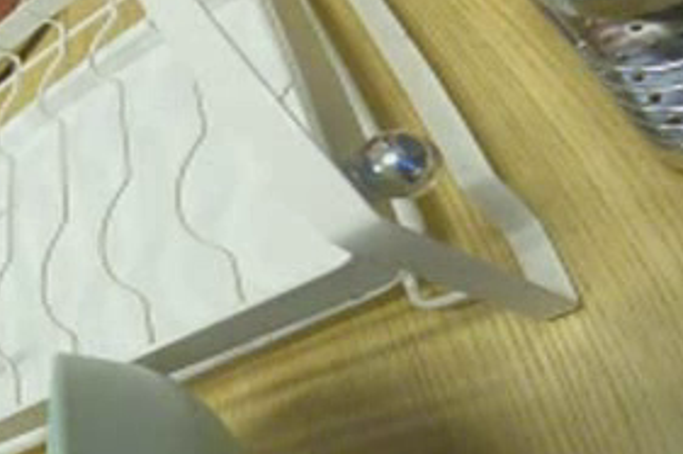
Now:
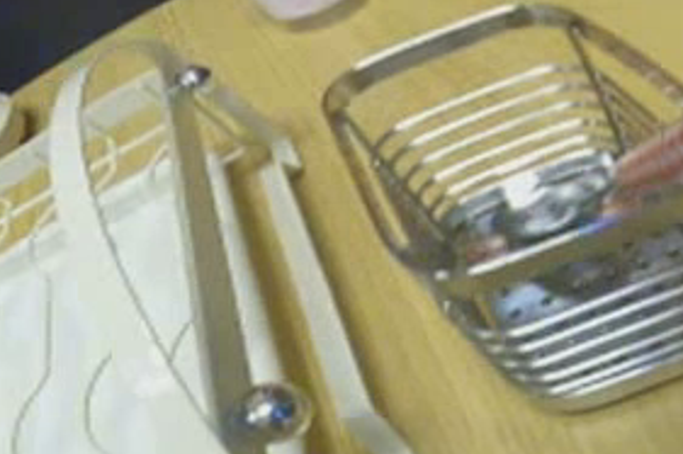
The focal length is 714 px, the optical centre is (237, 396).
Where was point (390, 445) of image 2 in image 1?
[516, 217]
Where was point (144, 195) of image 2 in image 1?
out of view
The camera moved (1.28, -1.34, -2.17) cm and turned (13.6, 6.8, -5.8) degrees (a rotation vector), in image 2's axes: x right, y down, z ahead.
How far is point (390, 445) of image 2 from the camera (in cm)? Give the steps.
Same point in image 1: (516, 217)
Lens distortion: too large to triangulate
Depth ≈ 23.8 cm
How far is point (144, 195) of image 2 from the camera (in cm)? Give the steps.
Same point in image 1: out of view, so can't triangulate
Depth ≈ 36.7 cm
